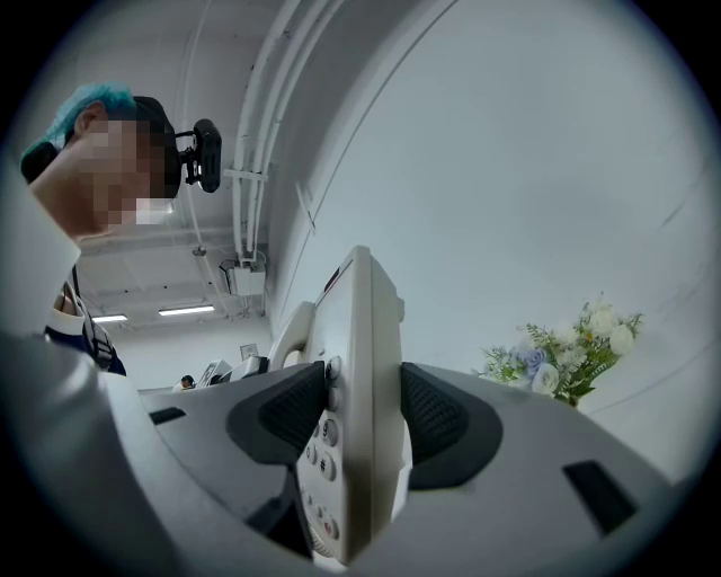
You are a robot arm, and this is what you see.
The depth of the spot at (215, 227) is 2084 millimeters.
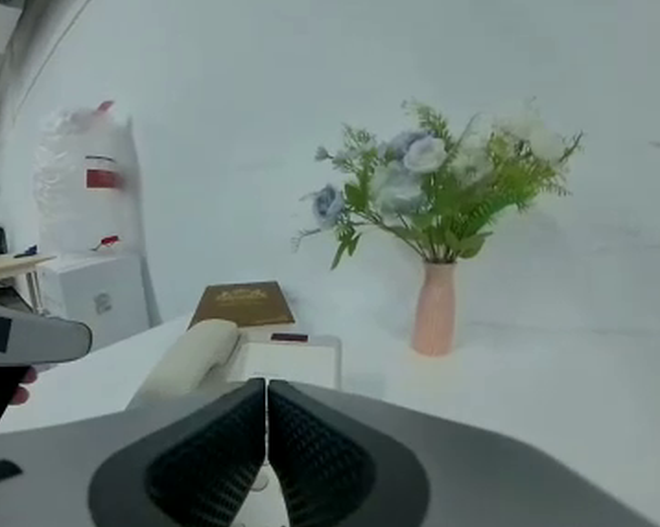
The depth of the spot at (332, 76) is 478 millimeters.
